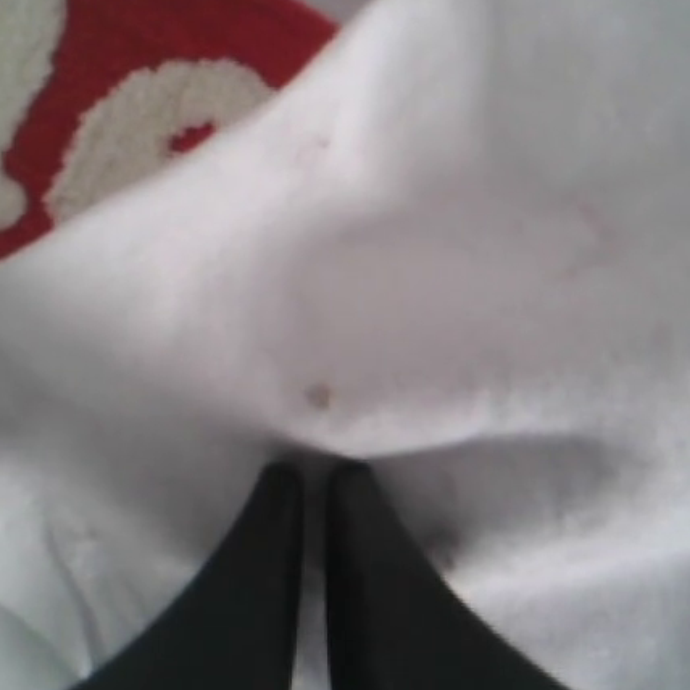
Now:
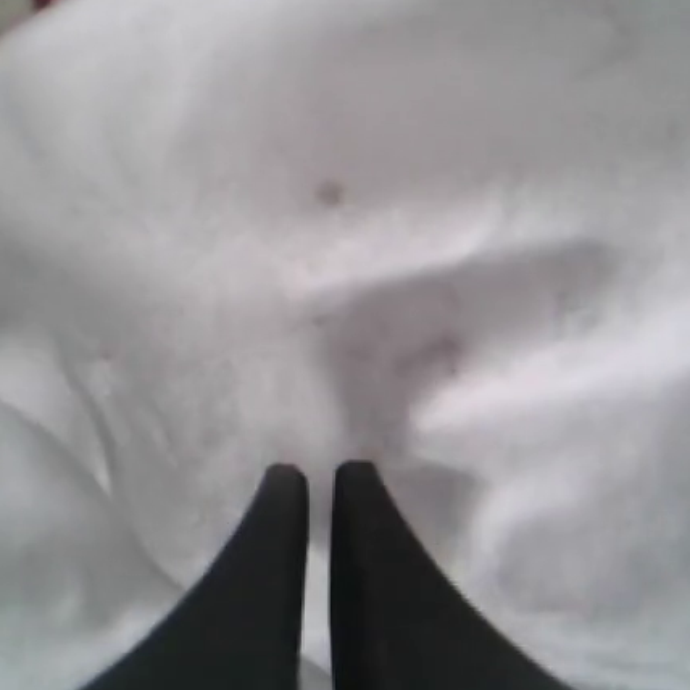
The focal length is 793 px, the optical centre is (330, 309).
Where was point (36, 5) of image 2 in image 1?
[26, 201]
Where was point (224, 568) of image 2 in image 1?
on the gripper
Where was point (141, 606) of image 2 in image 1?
out of view
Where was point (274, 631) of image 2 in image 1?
on the gripper
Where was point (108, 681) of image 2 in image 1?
on the gripper
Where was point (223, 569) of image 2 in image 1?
on the gripper
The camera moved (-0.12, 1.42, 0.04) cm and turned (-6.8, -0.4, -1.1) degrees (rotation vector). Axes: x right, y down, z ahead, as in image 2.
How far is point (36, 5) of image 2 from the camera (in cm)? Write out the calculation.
In image 1: (26, 201)
Lens distortion: small
Corrected for the turn = (26, 201) rotated by (6.8, 0.4, 1.1) degrees = (28, 98)
Shift in y = 98 - 5 = 93 px
Pixels from centre = 98 - 309 = -211 px
Depth = (focal length * move down - pixels from centre * move ahead) / shift = (793 * 1.42 - (-211) * 0.04) / 93 = (1126.06 - (-8.44)) / 93 = 1134.5 / 93 = 12.2 cm
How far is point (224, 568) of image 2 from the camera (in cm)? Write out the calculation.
In image 1: it moves with the camera, so can't triangulate
Depth: about 8.6 cm
